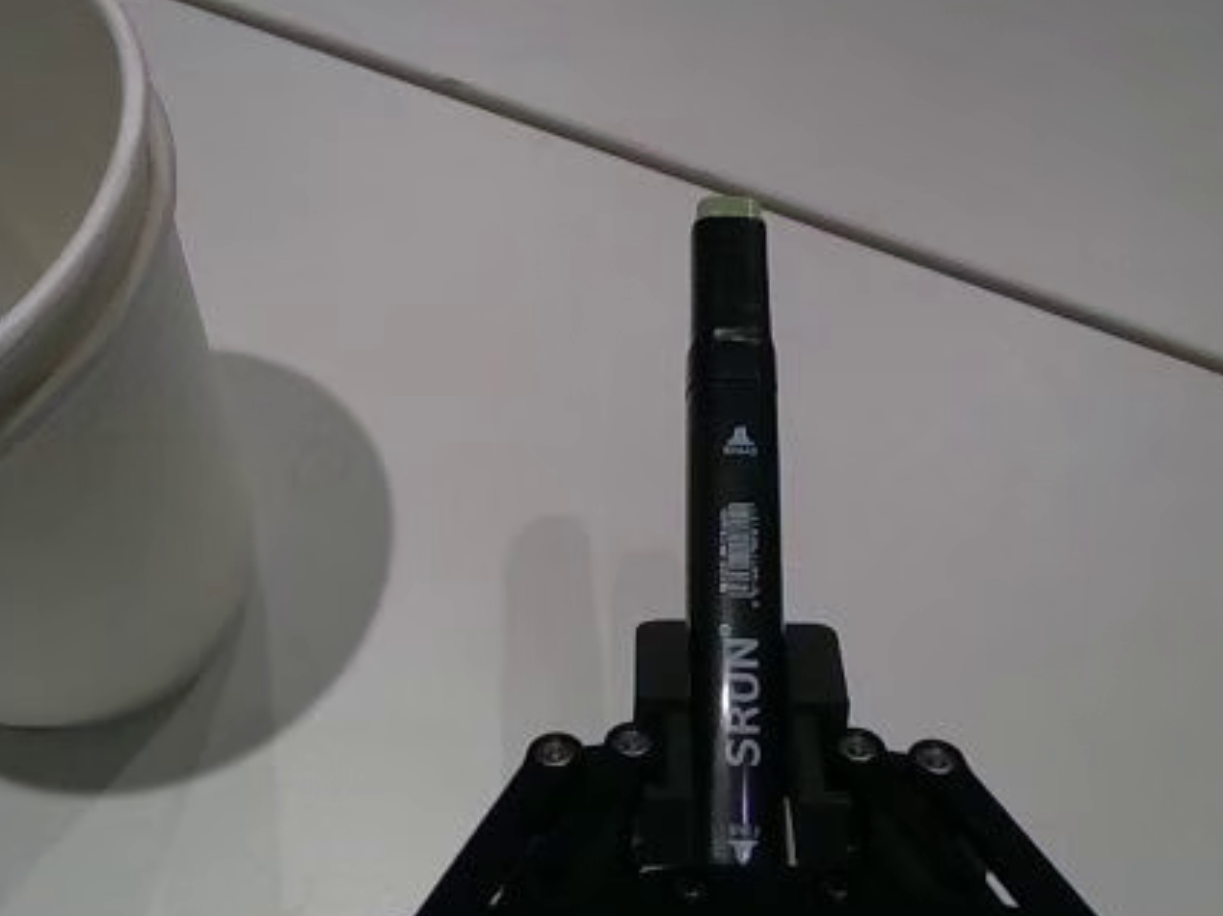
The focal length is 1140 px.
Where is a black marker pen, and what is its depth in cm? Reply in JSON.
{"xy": [735, 588], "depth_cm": 15.8}
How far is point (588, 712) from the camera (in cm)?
22.2
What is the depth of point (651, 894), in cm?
11.2
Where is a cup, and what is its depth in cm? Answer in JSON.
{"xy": [10, 538], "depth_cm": 13.4}
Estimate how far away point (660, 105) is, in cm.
31.4
